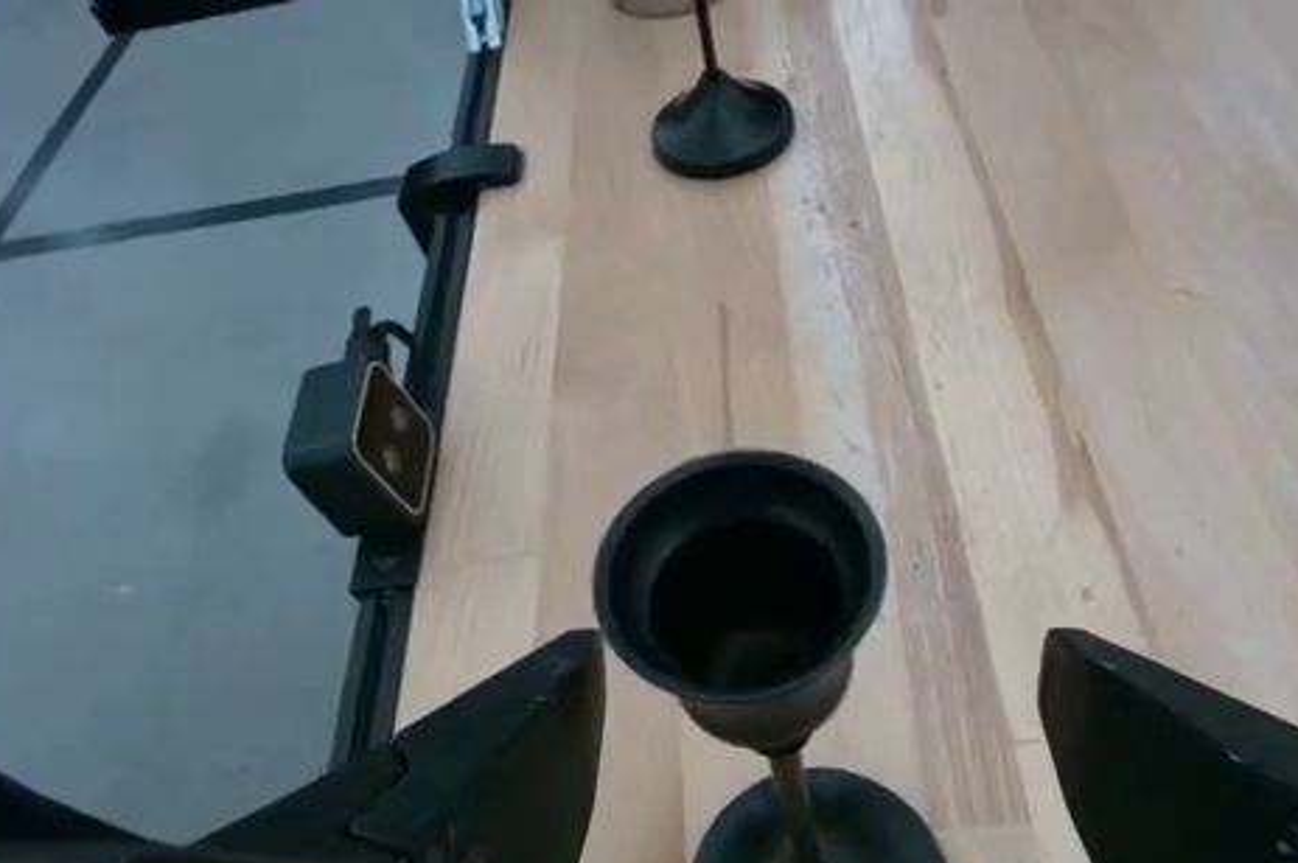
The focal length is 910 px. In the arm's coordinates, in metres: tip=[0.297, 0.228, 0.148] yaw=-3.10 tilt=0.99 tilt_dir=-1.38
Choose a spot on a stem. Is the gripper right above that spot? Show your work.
Stem: pixel (724, 119)
Going straight down, the gripper lands at: (820, 671)
Offset right in the image ≈ -0.044 m
Offset up in the image ≈ 0.344 m
Image right, in the arm's axes = (cos(yaw), sin(yaw)) = (cos(-3.10), sin(-3.10)) = (-0.999, -0.042)
Image up, in the arm's axes = (-sin(yaw), cos(yaw)) = (0.042, -0.999)
Move = offset right × image right + offset up × image up = -0.044 × (-0.999, -0.042) + 0.344 × (0.042, -0.999) = (0.058, -0.342) m
Target = tip + move = (0.297, 0.228) + (0.058, -0.342) = (0.355, -0.114) m
Distance to move = √(0.058² + (-0.342)²) = 0.347 m
Lined up (within 0.02 m)? 0.347 ≥ 0.02, so no
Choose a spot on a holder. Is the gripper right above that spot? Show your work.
Holder: pixel (749, 699)
Going straight down, the gripper lands at: (820, 671)
Offset right in the image ≈ -0.006 m
Offset up in the image ≈ -0.009 m
Image right, in the arm's axes = (cos(yaw), sin(yaw)) = (cos(-3.10), sin(-3.10)) = (-0.999, -0.042)
Image up, in the arm's axes = (-sin(yaw), cos(yaw)) = (0.042, -0.999)
Move = offset right × image right + offset up × image up = -0.006 × (-0.999, -0.042) + (-0.009) × (0.042, -0.999) = (0.006, 0.009) m
Target = tip + move = (0.297, 0.228) + (0.006, 0.009) = (0.303, 0.237) m
Distance to move = √(0.006² + 0.009²) = 0.011 m
Lined up (within 0.02 m)? 0.011 < 0.02, so yes
